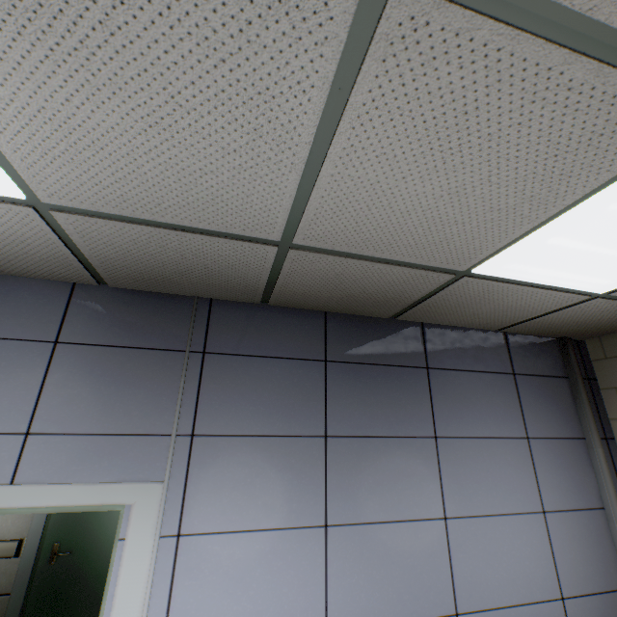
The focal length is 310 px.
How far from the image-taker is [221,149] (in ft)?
3.16

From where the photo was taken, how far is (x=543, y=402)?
252 centimetres

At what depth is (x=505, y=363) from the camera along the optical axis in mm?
2559

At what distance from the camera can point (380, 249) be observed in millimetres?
1479

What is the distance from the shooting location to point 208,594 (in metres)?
1.57

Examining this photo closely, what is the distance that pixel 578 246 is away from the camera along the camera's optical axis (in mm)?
1421

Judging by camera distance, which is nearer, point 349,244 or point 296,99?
point 296,99

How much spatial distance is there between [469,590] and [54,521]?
473 centimetres

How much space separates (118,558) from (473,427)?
2.32 m

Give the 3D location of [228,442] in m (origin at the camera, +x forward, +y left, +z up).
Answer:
(1.83, 0.48, -0.79)

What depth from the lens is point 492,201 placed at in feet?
3.78

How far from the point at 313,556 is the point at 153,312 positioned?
68.1 inches

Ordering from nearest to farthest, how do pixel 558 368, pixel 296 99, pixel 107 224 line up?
1. pixel 296 99
2. pixel 107 224
3. pixel 558 368

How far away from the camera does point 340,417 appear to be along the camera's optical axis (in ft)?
6.73

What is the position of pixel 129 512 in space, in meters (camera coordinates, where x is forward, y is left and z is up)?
(1.60, 0.93, -1.06)

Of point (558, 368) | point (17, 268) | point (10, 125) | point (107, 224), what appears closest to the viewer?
point (10, 125)

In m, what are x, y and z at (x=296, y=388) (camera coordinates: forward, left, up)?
(2.04, 0.08, -0.53)

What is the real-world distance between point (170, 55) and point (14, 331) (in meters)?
1.83

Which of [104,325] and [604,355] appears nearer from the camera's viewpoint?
[104,325]

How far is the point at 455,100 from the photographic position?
803 millimetres

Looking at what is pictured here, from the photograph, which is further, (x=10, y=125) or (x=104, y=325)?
(x=104, y=325)

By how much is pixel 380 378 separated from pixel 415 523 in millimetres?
908

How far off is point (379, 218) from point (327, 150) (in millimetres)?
390
